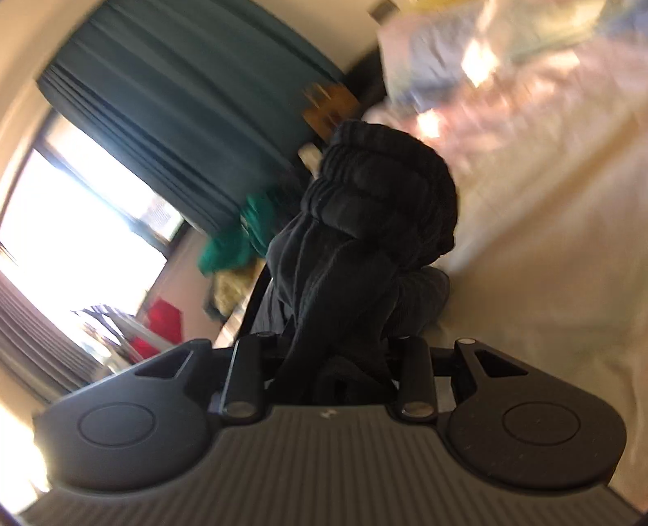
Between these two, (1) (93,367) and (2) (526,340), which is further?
(1) (93,367)

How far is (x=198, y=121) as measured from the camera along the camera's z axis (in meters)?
1.47

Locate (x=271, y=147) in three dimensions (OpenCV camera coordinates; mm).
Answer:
(-297, -639, 1582)

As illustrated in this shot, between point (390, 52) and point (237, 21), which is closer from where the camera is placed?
point (390, 52)

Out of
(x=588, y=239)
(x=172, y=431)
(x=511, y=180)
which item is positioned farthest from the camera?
(x=511, y=180)

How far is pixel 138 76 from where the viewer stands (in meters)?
1.31

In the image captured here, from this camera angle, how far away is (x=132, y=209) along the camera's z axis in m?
1.65

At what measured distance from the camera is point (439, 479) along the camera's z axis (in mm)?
40

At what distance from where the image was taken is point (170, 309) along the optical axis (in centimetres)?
136.8

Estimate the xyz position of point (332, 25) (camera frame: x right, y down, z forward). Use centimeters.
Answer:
(3.8, -136.3, 134.5)

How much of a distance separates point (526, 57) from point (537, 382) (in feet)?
1.55

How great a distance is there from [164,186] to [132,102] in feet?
1.93

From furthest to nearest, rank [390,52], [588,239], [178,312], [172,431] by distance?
1. [178,312]
2. [390,52]
3. [588,239]
4. [172,431]

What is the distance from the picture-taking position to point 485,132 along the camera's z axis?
0.32m

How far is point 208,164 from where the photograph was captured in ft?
4.98

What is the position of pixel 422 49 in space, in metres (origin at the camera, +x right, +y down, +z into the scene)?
(0.223, -0.489, 0.540)

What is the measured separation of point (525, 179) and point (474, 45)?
0.38 meters

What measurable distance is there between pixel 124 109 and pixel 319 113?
45.27 inches

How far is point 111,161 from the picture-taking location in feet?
5.02

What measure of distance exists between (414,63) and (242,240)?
1216 mm

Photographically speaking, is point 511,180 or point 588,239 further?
point 511,180

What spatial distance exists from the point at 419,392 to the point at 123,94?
2007mm

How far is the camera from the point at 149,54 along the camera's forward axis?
1296 mm
